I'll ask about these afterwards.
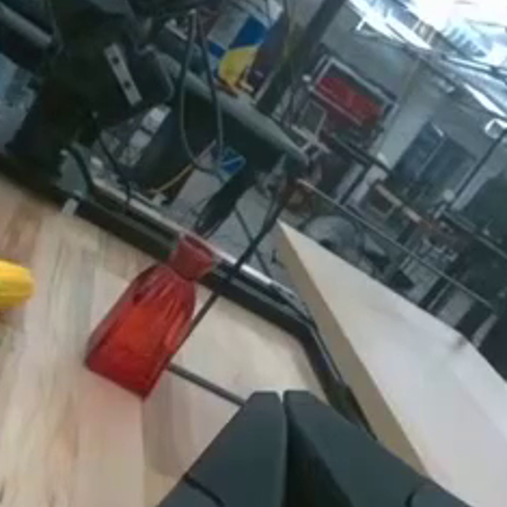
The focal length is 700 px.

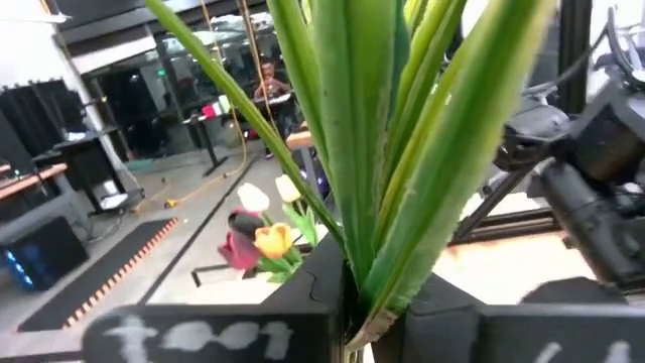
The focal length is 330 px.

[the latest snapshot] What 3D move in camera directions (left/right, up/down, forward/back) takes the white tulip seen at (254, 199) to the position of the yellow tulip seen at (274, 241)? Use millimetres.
Right by 38 mm; down by 44 mm; back by 70 mm
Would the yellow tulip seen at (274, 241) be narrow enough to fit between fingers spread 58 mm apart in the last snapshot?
Yes
